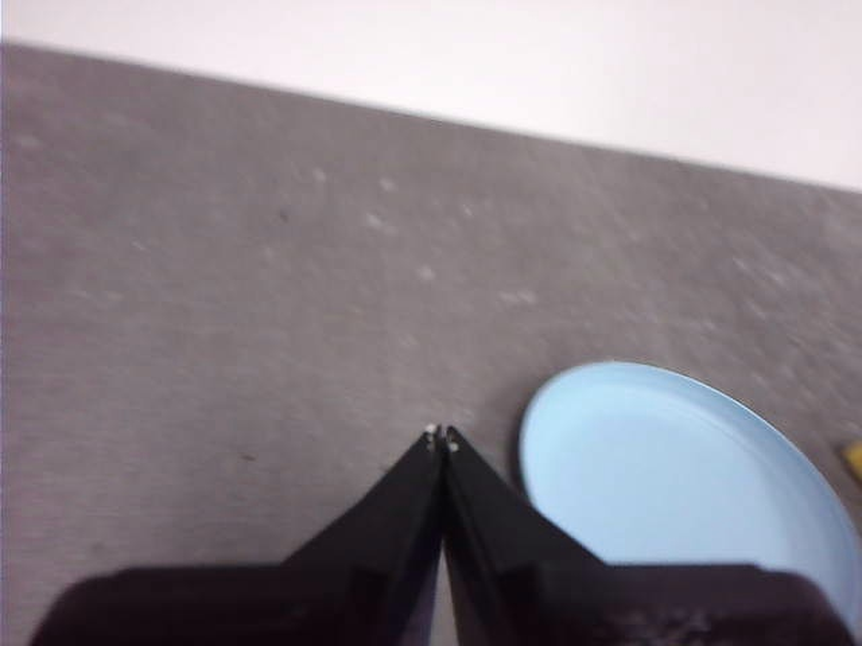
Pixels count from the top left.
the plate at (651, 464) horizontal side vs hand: right
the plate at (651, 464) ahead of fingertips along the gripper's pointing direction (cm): 22
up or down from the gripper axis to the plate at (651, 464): down
